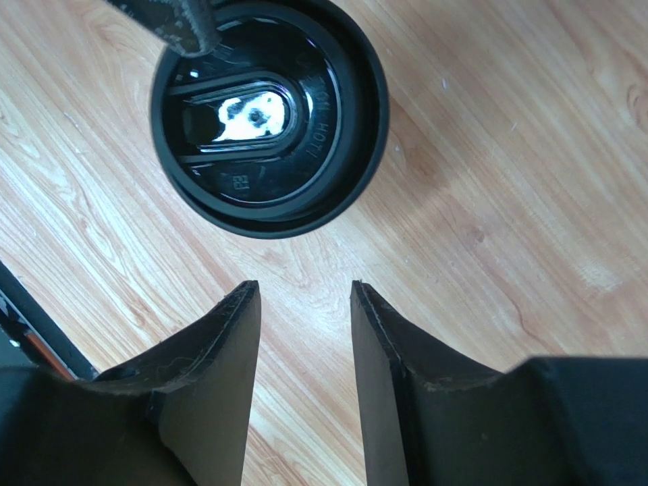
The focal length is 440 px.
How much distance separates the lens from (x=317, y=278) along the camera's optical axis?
0.263m

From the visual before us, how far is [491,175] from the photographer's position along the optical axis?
23.3cm

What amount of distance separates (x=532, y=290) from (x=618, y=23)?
0.446ft

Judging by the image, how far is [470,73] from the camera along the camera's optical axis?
0.225 metres

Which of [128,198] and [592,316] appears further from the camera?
[128,198]

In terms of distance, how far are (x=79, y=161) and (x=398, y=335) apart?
25.9 centimetres

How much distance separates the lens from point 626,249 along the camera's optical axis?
0.230m

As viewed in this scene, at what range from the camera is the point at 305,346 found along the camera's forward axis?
0.897ft

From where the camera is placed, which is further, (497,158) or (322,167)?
(497,158)

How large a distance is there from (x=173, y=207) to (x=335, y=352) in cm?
13.5

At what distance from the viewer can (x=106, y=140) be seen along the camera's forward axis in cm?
26.6

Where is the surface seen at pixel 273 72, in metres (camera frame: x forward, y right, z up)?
(0.138, -0.016, 0.054)

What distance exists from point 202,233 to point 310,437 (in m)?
0.151

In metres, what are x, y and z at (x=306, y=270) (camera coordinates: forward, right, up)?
(0.263, -0.011, -0.016)

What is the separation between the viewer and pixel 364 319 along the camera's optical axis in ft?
0.359

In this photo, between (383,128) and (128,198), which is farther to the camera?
(128,198)

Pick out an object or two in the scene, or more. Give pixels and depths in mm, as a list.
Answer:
- lid (269,111): 141 mm

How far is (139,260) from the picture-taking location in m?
0.281
